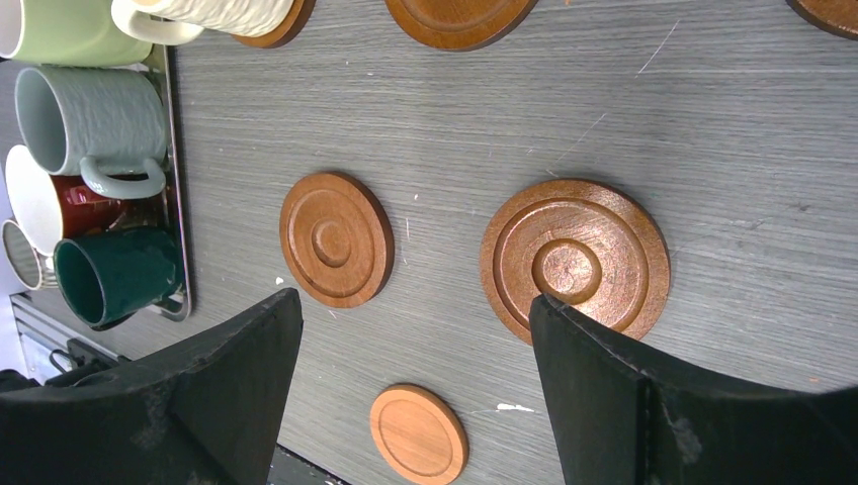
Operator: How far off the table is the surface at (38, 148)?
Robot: Approx. 8.5 cm
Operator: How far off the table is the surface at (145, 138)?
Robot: Approx. 2.7 cm
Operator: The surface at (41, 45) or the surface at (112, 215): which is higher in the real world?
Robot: The surface at (41, 45)
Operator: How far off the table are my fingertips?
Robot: Approx. 14.6 cm
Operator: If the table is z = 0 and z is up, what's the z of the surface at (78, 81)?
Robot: Approx. 6.7 cm
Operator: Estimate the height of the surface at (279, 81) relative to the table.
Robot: Approx. 0.0 cm
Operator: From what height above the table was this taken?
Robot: Approx. 26.5 cm
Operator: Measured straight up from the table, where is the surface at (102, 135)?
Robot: Approx. 6.3 cm
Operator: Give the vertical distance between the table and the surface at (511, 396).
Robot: Approx. 0.0 cm
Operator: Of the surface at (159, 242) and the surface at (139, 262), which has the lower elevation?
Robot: The surface at (159, 242)
